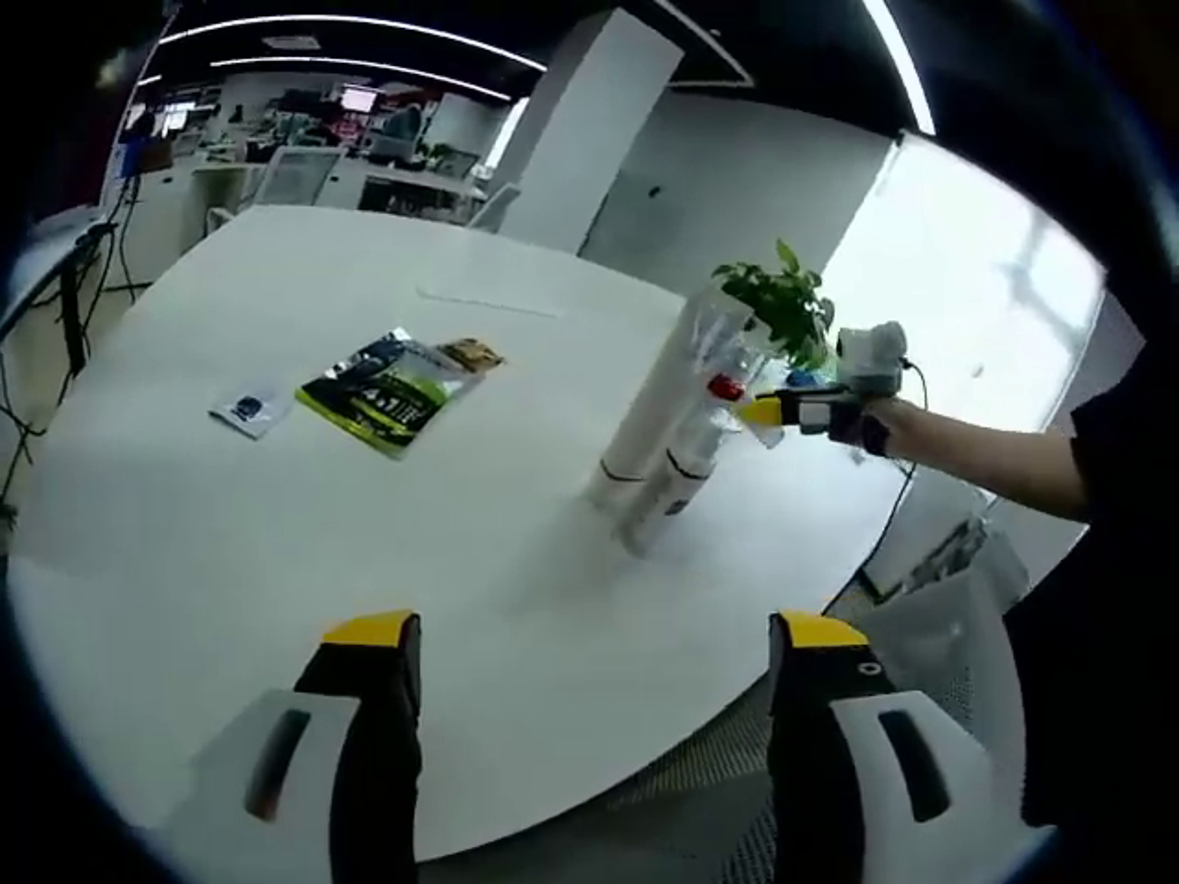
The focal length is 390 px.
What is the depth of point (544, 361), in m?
0.48
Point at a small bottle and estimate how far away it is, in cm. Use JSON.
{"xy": [686, 468], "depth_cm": 24.8}
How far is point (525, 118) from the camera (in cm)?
227.6
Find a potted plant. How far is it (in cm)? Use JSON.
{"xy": [783, 299], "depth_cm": 89.7}
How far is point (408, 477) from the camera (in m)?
0.25
